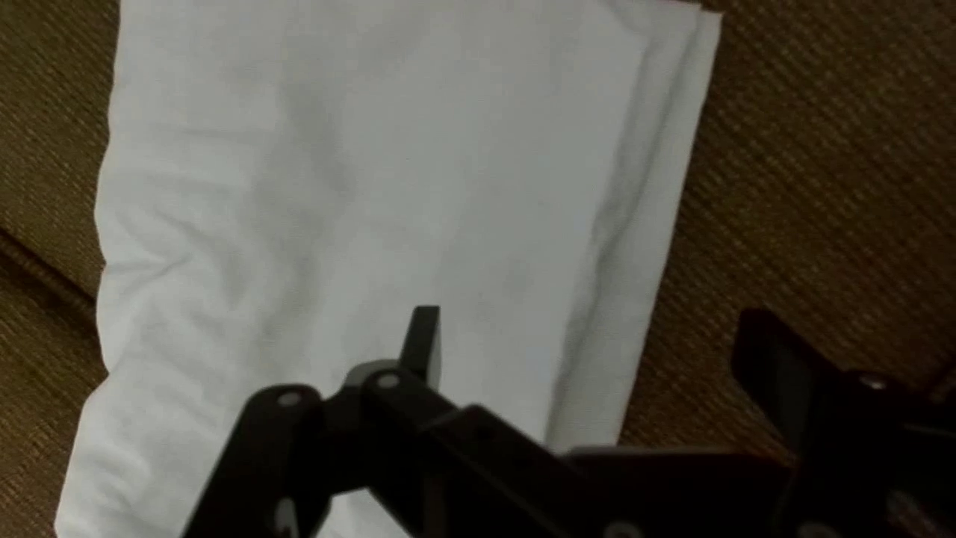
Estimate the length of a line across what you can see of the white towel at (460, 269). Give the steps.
Actual span ≈ 19.8 cm
Edges: (106, 269), (661, 269)
Apparent span = 661 - 106 = 555 px
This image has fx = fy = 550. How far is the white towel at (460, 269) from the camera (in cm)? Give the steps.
Distance from the camera = focal length × actual span / apparent span = 550 × 19.8 / 555 = 19.6 cm
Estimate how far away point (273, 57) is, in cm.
18.4
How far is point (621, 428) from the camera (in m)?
0.196
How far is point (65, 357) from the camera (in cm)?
24.0
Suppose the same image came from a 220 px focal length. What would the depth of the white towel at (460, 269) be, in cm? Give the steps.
Distance from the camera = focal length × actual span / apparent span = 220 × 19.8 / 555 = 7.8 cm
